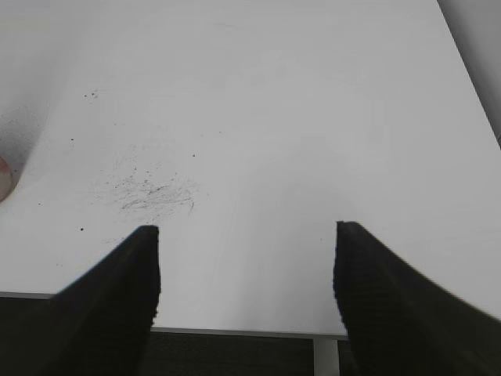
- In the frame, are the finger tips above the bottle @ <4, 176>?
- No.
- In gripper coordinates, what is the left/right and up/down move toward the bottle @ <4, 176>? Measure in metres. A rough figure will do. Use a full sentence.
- Aligning the claw with the bottle @ <4, 176> in the gripper's frame takes 0.24 m to the left and 0.09 m down.
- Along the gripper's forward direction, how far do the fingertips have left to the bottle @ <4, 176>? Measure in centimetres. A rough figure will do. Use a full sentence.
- To be level with the bottle @ <4, 176>, the gripper must still advance 26 cm.
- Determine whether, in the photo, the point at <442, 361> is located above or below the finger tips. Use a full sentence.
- The point at <442, 361> appears below the finger tips in the photo.
